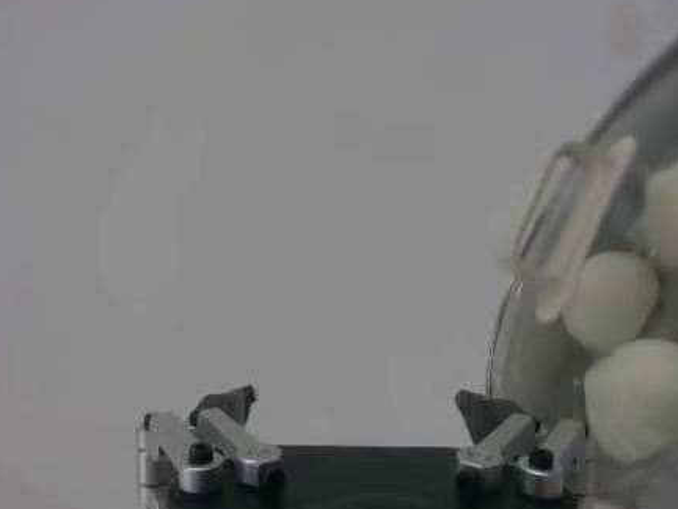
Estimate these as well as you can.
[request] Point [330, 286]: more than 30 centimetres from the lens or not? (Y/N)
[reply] Y
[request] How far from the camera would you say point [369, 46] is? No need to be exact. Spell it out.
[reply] sixty-five centimetres
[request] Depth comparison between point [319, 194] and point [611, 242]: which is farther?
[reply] point [319, 194]
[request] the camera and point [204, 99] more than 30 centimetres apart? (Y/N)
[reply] Y
